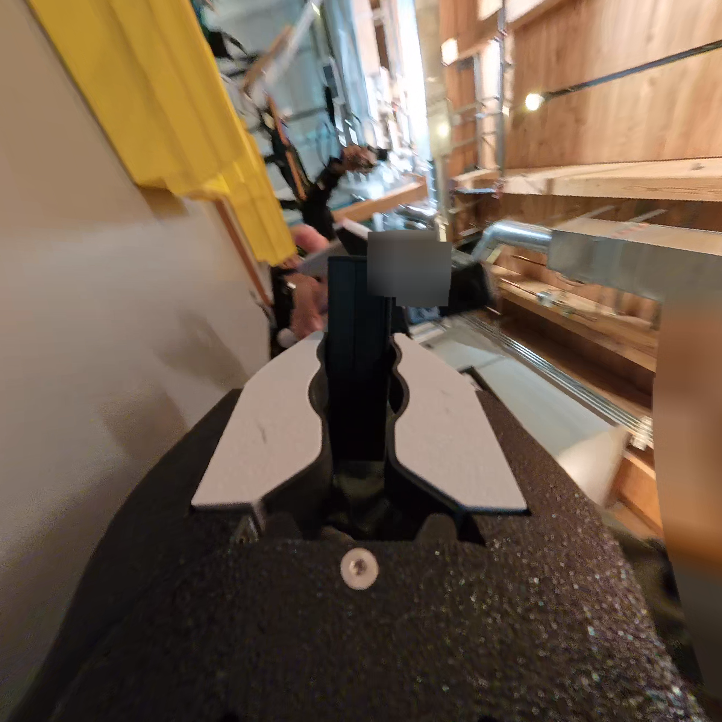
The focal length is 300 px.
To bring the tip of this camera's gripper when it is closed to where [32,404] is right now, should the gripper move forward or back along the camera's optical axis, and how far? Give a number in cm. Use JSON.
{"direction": "back", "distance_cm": 3.5}

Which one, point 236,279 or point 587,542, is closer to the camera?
point 587,542

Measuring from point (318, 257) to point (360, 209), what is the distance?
4087mm

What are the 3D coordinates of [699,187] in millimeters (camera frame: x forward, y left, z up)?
(1714, -1916, 984)

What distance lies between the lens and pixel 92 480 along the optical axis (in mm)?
119

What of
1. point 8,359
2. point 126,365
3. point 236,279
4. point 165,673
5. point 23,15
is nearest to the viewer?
point 165,673

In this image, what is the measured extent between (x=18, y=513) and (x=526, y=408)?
3.555m

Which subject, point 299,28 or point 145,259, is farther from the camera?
point 299,28

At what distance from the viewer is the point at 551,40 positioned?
8.362 ft

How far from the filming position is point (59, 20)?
0.699 feet

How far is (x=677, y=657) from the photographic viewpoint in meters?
0.242

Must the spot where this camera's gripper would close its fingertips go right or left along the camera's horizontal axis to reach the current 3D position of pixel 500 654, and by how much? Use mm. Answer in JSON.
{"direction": "right", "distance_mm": 19}

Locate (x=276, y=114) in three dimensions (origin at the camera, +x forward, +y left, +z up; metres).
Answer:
(2.319, 0.649, 1.890)

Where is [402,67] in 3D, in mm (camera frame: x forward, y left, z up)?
(4028, -553, 3908)

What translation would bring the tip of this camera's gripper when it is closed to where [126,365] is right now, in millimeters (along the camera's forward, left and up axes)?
(22, 127, -13)

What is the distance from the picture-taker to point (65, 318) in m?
0.137

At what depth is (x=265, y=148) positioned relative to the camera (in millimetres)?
4180

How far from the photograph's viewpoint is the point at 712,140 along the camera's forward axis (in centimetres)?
188.8

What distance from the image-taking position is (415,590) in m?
0.047

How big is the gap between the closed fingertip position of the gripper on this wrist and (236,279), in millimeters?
455

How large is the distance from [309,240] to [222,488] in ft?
0.690

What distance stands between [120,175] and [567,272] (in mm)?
2678

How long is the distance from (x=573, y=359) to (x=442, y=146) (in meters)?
2.779

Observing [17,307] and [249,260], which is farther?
[249,260]

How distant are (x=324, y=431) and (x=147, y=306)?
0.652ft

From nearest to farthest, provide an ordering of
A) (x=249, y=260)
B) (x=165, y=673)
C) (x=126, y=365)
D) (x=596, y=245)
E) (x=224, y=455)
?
1. (x=165, y=673)
2. (x=224, y=455)
3. (x=126, y=365)
4. (x=249, y=260)
5. (x=596, y=245)

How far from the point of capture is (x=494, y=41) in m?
3.023
